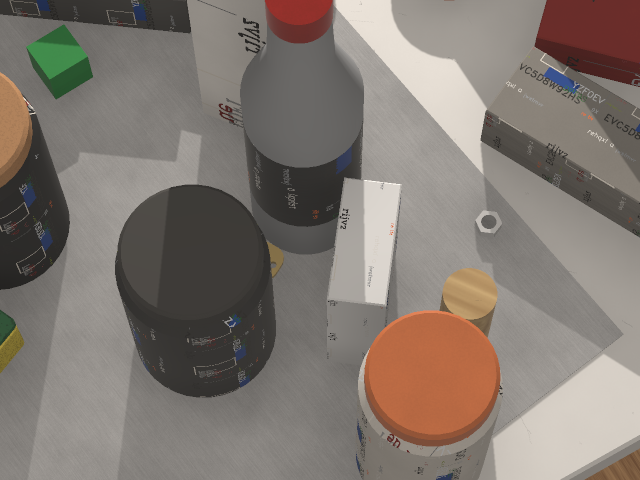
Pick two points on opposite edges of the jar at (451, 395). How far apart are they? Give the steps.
Physical size: about 6.6 cm
Edge pixels: (358, 395), (502, 395)
Size in the image = 502 - 358 = 144 px
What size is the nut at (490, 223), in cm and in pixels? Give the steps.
Physical size: about 1.4 cm
Edge pixels: (475, 222), (501, 225)
Size in the image = sqrt((501 - 475)^2 + (225 - 222)^2) = 26 px
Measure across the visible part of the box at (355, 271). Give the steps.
Physical size: about 3.0 cm
Edge pixels: (331, 268), (392, 276)
Size in the image = sqrt((392 - 331)^2 + (276 - 268)^2) = 62 px
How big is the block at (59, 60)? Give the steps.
Physical size: about 3.3 cm
Edge pixels: (44, 36), (75, 86)
Size in the image = sqrt((75 - 44)^2 + (86 - 36)^2) = 59 px
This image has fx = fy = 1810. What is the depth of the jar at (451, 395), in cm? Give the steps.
Depth = focal length * physical size / size in the image = 1810 * 6.6 / 144 = 83.0 cm
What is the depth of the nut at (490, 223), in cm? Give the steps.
Depth = focal length * physical size / size in the image = 1810 * 1.4 / 26 = 97.5 cm
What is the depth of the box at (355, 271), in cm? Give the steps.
Depth = focal length * physical size / size in the image = 1810 * 3.0 / 62 = 87.6 cm
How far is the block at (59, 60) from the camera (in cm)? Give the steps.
Depth = focal length * physical size / size in the image = 1810 * 3.3 / 59 = 101.2 cm
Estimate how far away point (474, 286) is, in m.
0.898
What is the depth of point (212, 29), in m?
0.922
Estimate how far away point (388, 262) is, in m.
0.885
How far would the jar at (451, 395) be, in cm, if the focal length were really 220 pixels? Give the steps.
Depth = focal length * physical size / size in the image = 220 * 6.6 / 144 = 10.1 cm
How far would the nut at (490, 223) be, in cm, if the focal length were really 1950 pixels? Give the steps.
Depth = focal length * physical size / size in the image = 1950 * 1.4 / 26 = 105.0 cm
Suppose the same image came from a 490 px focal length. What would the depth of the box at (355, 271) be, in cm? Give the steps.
Depth = focal length * physical size / size in the image = 490 * 3.0 / 62 = 23.7 cm
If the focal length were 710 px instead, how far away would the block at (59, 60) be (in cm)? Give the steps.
Depth = focal length * physical size / size in the image = 710 * 3.3 / 59 = 39.7 cm
